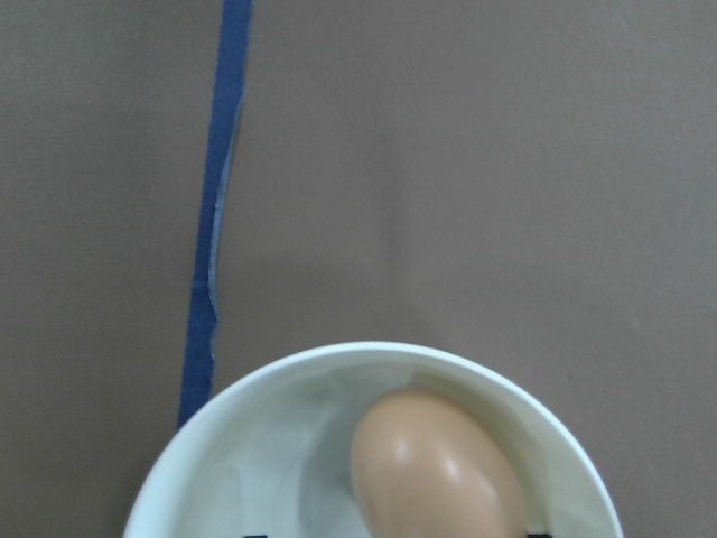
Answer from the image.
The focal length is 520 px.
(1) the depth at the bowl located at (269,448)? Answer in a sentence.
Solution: The bowl located at (269,448) sits 0.157 meters from the camera.
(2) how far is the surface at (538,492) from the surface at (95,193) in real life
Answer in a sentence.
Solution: The distance of the surface at (95,193) from the surface at (538,492) is about 0.166 meters.
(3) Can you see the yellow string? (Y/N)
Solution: N
